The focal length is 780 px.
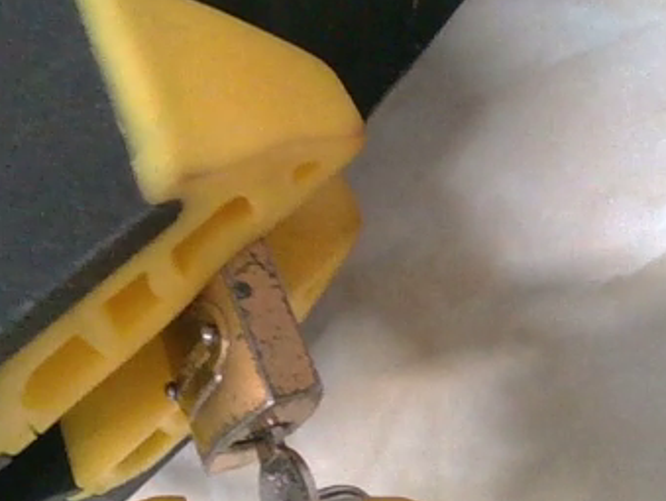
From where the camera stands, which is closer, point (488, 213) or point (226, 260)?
point (226, 260)

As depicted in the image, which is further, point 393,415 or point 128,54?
point 393,415

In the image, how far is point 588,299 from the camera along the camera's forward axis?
112 millimetres

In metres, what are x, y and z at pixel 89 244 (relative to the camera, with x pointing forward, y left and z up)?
(0.074, 0.024, 0.001)

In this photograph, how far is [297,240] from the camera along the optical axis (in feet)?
0.400

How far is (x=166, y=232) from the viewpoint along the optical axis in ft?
0.267

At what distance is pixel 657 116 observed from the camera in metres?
0.111

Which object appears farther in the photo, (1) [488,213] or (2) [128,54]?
(1) [488,213]

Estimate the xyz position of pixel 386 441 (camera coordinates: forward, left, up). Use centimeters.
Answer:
(13.5, -0.9, -3.3)

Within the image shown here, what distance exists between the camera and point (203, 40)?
0.090 m

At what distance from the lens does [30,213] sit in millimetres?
75

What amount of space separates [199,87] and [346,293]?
0.253 feet

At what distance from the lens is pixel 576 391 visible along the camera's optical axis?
10.9 cm

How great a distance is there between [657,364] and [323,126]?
52 mm

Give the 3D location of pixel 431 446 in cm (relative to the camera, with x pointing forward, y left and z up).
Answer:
(12.7, -1.6, -3.2)

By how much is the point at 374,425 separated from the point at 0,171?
3.31 inches

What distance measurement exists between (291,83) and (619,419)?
61 mm

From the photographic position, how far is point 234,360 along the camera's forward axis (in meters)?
0.099

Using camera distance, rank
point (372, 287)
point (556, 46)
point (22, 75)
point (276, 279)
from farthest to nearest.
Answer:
point (372, 287)
point (556, 46)
point (276, 279)
point (22, 75)

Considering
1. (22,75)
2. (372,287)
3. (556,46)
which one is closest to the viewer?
(22,75)

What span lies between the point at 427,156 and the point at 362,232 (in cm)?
2.1

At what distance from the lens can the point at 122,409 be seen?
0.114 m

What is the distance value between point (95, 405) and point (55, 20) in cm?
5.8
